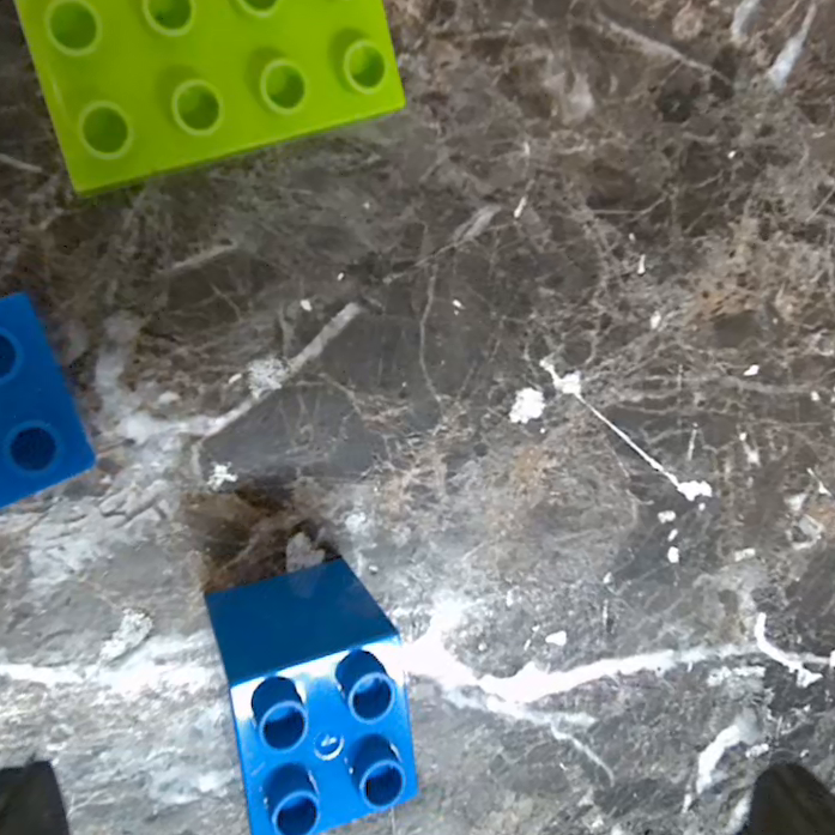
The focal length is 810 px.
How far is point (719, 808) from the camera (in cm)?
23.1
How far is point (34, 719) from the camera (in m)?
0.164
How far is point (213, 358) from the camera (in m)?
0.169
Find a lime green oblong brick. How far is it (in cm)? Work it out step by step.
Location: (195, 61)
Edge pixels: (44, 95), (383, 10)
Size in the image = √((383 - 44)² + (95 - 10)²) = 349 px
Actual size ≈ 6.3 cm
Distance from the camera = focal length · actual size / size in the image = 810 · 6.3 / 349 = 14.6 cm
